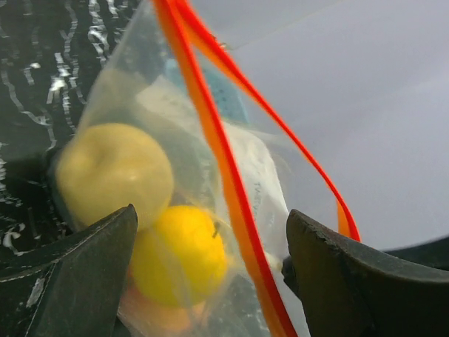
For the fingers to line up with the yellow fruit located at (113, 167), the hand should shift sixty-four millimetres left.
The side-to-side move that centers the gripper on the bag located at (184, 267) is eighteen millimetres left.
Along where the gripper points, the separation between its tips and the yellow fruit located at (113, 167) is forty-seven millimetres.
